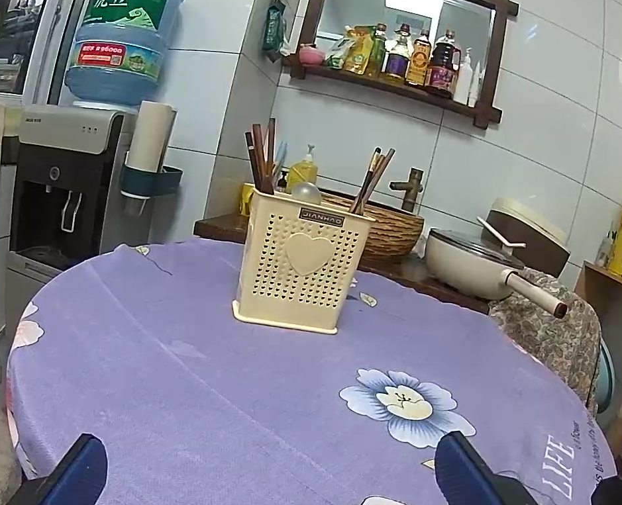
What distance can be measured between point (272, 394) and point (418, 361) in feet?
0.776

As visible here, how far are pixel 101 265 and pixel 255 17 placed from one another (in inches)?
34.52

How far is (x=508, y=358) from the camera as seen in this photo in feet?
1.857

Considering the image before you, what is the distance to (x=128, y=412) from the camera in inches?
10.15

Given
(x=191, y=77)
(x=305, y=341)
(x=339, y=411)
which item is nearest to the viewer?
(x=339, y=411)

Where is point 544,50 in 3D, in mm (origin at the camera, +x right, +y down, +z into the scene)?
(893, -799, 1226)

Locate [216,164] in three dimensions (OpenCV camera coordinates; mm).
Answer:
(-258, -251, 1103)

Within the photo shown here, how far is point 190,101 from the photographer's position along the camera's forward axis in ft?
3.489

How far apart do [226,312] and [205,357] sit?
12.3 centimetres

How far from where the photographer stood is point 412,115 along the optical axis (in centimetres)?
136.2

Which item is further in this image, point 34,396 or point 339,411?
point 339,411

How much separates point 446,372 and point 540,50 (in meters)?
1.396

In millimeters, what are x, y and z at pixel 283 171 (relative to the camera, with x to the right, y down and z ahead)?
(-94, -290, 1424)

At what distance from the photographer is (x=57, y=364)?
0.283 metres

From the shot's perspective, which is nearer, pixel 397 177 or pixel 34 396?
pixel 34 396

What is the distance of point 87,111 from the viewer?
32.03 inches

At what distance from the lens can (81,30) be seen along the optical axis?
82.4 cm

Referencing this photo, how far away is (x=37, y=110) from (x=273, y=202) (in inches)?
31.79

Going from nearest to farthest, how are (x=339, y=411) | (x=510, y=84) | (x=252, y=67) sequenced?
(x=339, y=411) → (x=252, y=67) → (x=510, y=84)

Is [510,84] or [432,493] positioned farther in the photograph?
[510,84]

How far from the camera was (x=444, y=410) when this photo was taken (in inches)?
15.06

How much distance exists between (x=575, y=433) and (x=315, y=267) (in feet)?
1.270

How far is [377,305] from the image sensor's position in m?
0.687
